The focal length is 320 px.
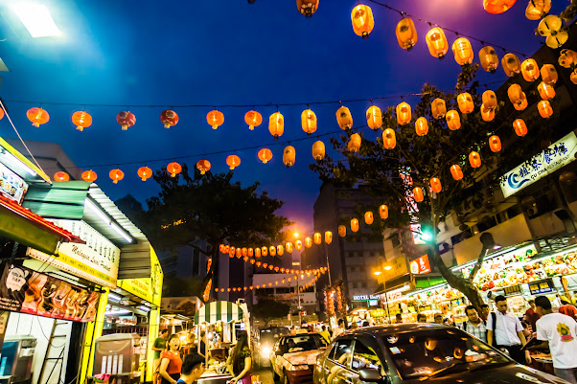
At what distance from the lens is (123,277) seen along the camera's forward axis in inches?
412

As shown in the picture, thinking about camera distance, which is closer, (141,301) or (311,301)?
(141,301)

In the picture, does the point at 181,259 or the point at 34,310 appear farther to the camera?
the point at 181,259

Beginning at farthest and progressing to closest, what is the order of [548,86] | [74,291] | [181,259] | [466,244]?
[181,259]
[466,244]
[548,86]
[74,291]

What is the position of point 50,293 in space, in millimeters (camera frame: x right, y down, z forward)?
(-5096, 2189, 7080)

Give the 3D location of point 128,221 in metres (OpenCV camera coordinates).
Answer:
(-4.42, 0.83, 9.12)

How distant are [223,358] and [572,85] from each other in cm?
2096

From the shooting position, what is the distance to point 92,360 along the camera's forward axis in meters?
8.77

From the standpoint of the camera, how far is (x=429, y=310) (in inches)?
866

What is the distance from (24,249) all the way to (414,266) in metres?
22.1

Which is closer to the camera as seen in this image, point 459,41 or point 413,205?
point 459,41

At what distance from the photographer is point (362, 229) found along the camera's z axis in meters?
59.9

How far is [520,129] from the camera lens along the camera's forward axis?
1156cm

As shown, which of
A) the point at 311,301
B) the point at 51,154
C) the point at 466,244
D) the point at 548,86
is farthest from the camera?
the point at 311,301

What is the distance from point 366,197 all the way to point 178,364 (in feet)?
199

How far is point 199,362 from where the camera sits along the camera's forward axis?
13.7 feet

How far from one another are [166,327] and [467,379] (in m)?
18.8

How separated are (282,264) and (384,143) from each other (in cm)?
6651

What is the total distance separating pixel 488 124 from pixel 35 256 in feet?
51.8

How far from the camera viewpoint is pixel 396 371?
13.5 ft

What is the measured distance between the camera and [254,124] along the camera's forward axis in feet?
34.2

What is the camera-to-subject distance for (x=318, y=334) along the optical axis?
1241 centimetres

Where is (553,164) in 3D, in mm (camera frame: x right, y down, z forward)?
(11486, -1198, 13421)
